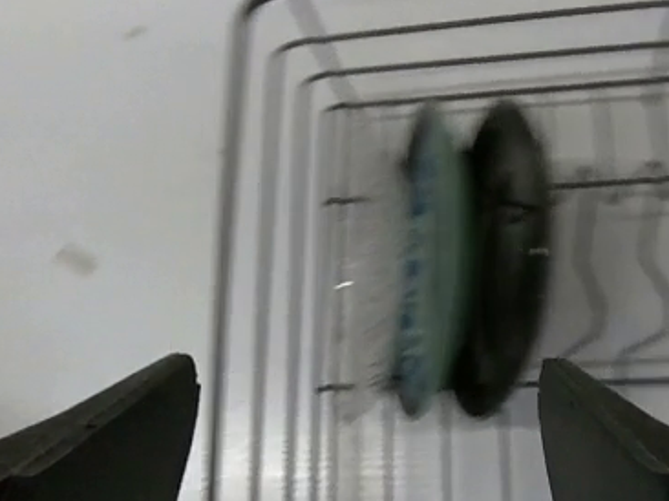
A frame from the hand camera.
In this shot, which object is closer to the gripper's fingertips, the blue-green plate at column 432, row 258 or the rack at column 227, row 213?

the blue-green plate

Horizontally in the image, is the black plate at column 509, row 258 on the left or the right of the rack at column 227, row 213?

right

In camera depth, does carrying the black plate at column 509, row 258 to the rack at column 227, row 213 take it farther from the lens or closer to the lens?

farther

